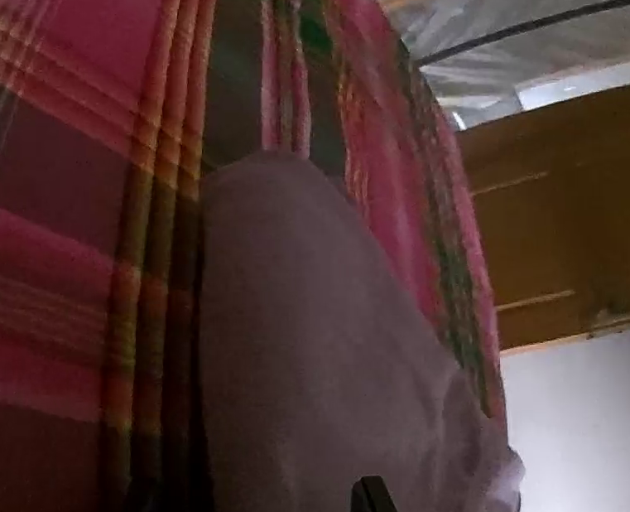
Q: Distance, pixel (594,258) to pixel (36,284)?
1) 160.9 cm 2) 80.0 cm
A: 1)
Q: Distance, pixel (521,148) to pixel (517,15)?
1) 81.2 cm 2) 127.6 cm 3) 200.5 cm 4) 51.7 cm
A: 4)
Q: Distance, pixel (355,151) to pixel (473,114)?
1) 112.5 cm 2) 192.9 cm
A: 2)
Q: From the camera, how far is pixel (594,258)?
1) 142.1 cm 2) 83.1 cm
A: 1)
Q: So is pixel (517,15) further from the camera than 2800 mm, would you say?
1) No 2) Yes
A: 1)
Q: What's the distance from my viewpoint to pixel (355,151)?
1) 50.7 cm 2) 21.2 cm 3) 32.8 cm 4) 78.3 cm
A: 3)
